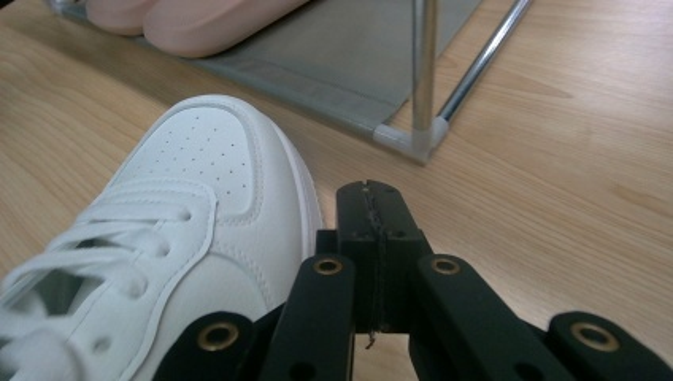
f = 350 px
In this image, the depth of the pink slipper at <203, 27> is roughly 26 centimetres.
